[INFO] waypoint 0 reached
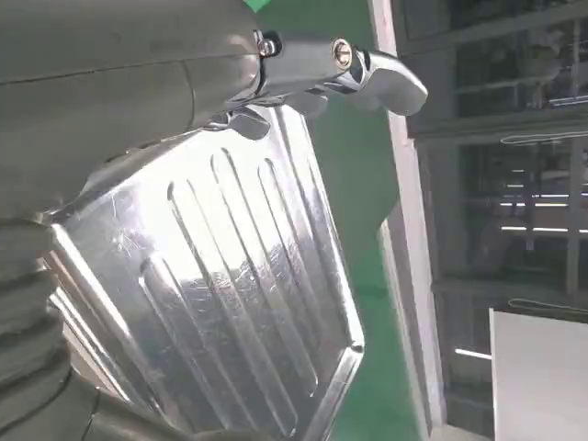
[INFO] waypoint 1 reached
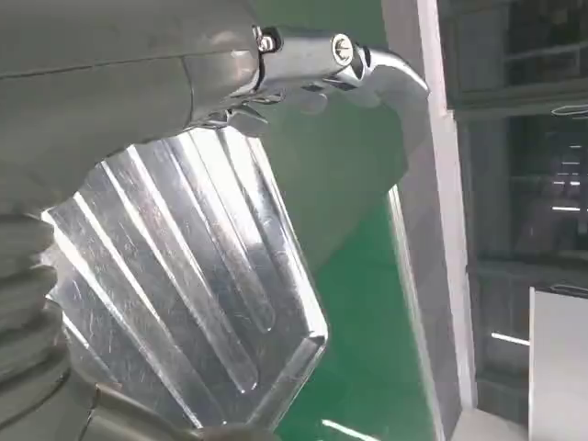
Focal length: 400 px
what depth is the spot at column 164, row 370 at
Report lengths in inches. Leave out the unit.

10.1

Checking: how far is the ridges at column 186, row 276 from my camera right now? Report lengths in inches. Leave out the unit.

10.5

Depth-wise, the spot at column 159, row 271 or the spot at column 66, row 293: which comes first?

spot at column 66, row 293

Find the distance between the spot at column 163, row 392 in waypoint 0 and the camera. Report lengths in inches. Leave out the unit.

8.9

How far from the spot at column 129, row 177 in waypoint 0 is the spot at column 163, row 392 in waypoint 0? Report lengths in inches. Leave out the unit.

5.0

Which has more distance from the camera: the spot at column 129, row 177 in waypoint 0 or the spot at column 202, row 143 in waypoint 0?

spot at column 202, row 143 in waypoint 0

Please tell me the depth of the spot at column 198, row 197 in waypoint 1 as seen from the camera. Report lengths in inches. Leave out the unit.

10.6

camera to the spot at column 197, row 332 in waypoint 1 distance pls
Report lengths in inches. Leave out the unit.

10.9

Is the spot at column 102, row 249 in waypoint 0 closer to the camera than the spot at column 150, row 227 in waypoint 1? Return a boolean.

True

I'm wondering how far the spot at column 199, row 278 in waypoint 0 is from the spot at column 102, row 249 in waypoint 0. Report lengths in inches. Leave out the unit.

2.8

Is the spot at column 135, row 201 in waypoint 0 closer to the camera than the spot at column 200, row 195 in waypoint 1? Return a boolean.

True

